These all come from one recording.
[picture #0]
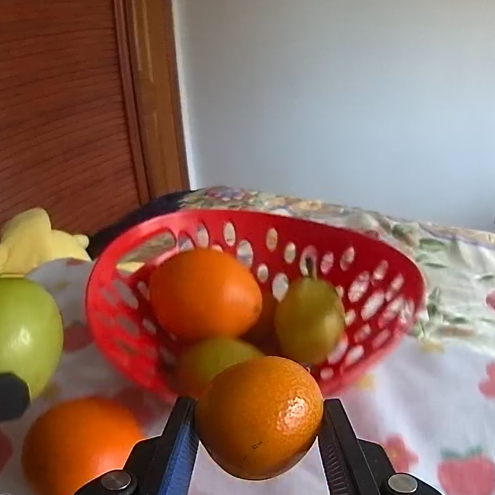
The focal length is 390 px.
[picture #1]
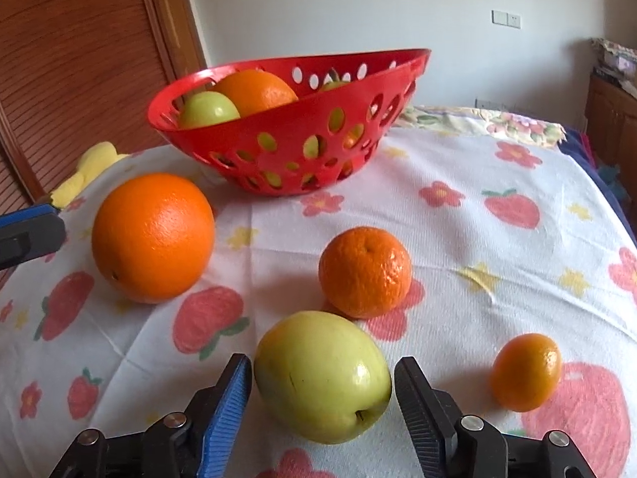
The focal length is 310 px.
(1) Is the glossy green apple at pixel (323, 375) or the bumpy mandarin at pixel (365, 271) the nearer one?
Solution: the glossy green apple
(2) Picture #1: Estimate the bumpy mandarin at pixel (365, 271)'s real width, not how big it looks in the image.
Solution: 4.6 centimetres
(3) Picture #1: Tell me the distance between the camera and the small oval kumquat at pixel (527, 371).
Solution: 10.1 centimetres
